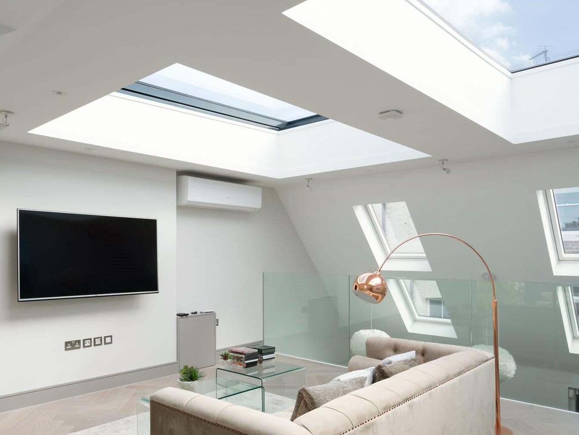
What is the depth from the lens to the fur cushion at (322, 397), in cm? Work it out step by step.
Edge pixels: (291, 414), (365, 378)
True span across the line of sight ~ 39.2 cm
Span in the image = sqrt((365 - 291)**2 + (414 - 378)**2) = 82 px
Focal length ~ 480 px
Depth = focal length * true span / span in the image = 480 * 39.2 / 82 = 229.5 cm
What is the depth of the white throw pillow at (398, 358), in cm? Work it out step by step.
Edge pixels: (380, 362), (416, 354)
True span across the line of sight ~ 24.6 cm
Span in the image = sqrt((416 - 380)**2 + (362 - 354)**2) = 37 px
Depth = focal length * true span / span in the image = 480 * 24.6 / 37 = 319.1 cm
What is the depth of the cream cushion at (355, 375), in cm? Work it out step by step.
Edge pixels: (330, 381), (373, 373)
True span across the line of sight ~ 25.4 cm
Span in the image = sqrt((373 - 330)**2 + (381 - 373)**2) = 44 px
Depth = focal length * true span / span in the image = 480 * 25.4 / 44 = 277.1 cm
